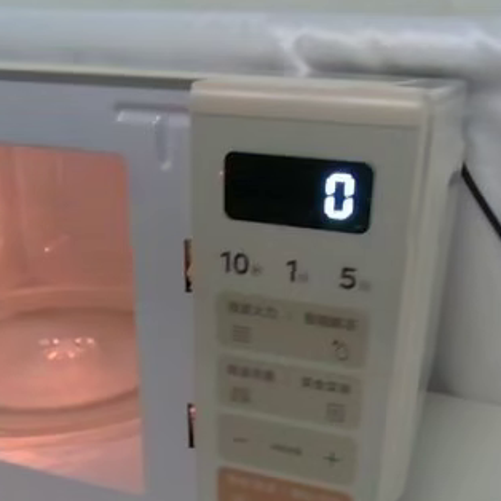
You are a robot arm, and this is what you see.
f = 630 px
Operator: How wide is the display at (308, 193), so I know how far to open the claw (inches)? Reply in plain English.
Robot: In reality, the display at (308, 193) is 0.9in wide.
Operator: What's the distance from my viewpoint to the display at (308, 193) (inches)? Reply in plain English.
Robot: In camera coordinates, the display at (308, 193) has a depth of 8.4in.
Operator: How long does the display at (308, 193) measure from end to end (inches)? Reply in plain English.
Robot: The true length of the display at (308, 193), not its pixel size, is 2.0in.
